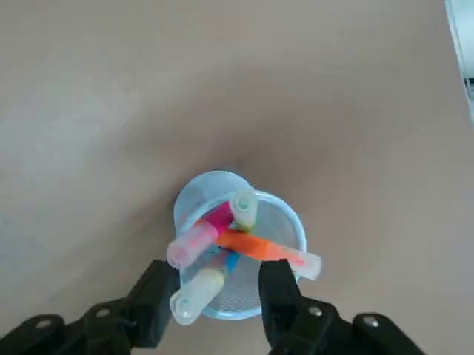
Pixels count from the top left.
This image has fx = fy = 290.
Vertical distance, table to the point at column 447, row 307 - 0 mm
